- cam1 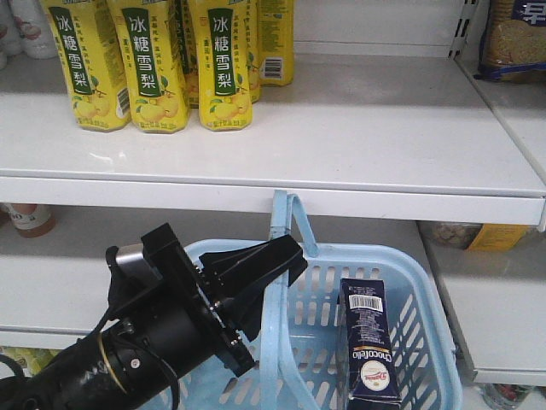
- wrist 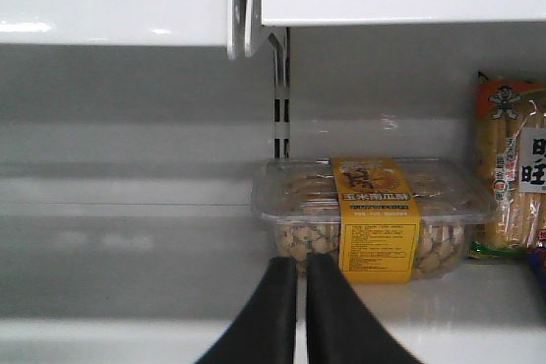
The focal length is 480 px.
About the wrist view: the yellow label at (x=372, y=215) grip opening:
74 mm
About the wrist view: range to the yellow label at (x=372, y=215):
452 mm
